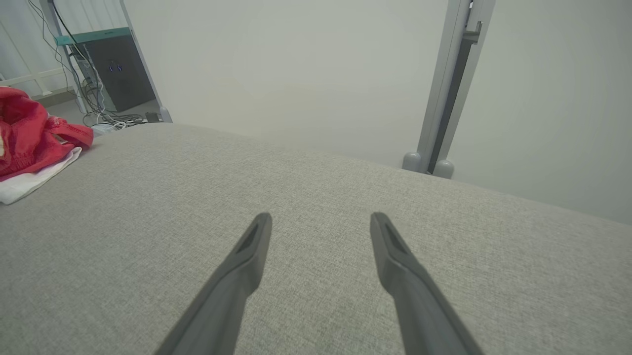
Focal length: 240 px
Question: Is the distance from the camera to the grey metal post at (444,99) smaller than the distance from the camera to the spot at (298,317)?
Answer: No

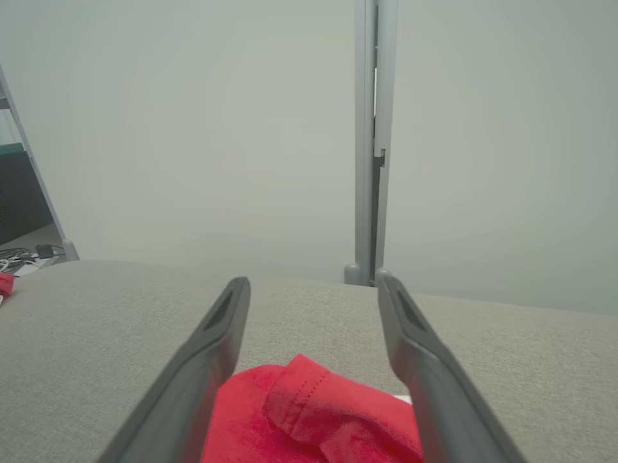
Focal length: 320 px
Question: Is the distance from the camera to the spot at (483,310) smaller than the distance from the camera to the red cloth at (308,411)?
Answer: No

